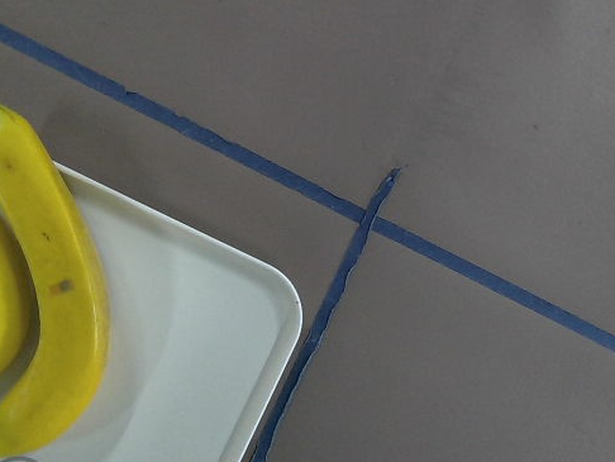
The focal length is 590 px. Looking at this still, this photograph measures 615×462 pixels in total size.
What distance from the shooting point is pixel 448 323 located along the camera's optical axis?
1.236 feet

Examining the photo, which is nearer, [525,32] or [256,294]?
[256,294]

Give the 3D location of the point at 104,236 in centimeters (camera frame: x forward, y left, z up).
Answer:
(35.2, 11.9, -0.3)

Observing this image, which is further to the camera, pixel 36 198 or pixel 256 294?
pixel 256 294

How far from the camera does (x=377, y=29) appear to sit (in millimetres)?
391

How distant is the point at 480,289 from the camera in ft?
1.253

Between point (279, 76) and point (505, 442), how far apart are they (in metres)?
0.278

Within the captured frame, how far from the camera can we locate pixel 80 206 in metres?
0.352

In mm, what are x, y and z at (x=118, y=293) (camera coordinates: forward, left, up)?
(350, 110, -36)

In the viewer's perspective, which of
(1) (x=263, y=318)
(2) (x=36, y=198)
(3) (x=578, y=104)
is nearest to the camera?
(2) (x=36, y=198)

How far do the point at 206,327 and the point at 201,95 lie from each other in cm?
14.2

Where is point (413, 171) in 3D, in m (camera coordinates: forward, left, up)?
(0.384, -0.069, 0.039)

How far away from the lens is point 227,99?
0.373 metres

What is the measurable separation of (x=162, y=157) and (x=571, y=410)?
312 mm

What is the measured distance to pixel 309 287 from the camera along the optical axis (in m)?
0.367

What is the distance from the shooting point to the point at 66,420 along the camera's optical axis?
31.3cm

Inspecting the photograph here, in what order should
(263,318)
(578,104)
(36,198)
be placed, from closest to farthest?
1. (36,198)
2. (263,318)
3. (578,104)

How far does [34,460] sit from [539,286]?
32.8cm

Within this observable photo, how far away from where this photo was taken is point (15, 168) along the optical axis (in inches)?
12.03

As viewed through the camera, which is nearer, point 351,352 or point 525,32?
point 351,352

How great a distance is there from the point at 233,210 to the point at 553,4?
10.48 inches

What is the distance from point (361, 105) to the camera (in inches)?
15.11

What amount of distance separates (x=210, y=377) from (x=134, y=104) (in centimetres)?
17.0
